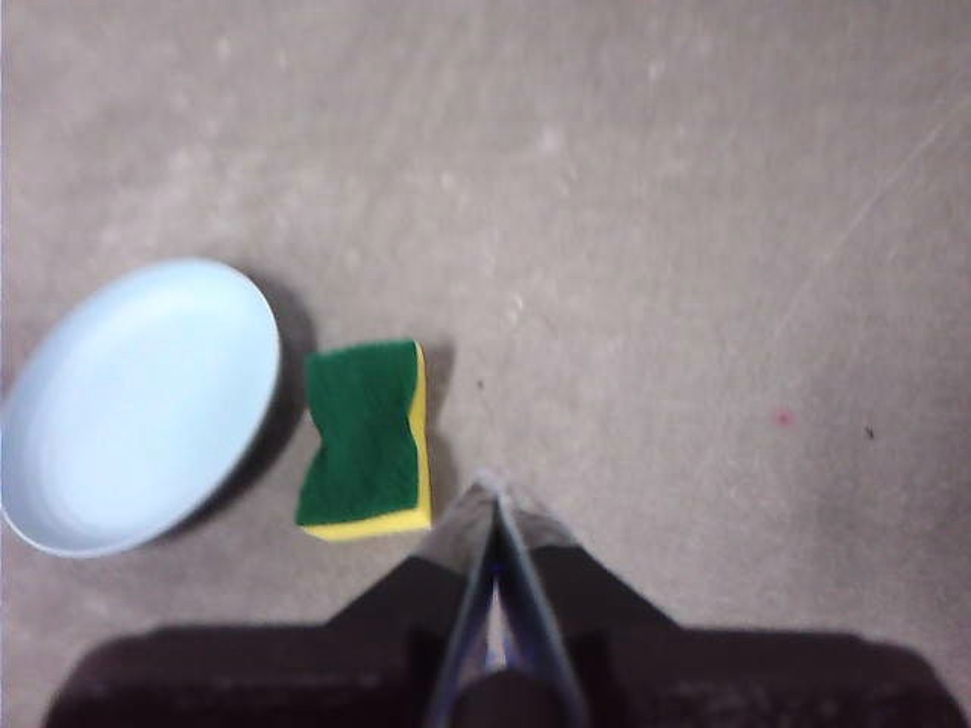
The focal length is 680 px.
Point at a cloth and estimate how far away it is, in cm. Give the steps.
Pixel: (361, 440)
Endpoints: (363, 345), (363, 537)
Size in the image = 537 − 345 = 192 px
Actual size ≈ 10.3 cm
Depth = focal length × actual size / size in the image = 680 × 10.3 / 192 = 36.5 cm
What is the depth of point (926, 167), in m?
0.373
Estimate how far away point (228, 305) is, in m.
0.451
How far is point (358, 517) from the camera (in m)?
0.339
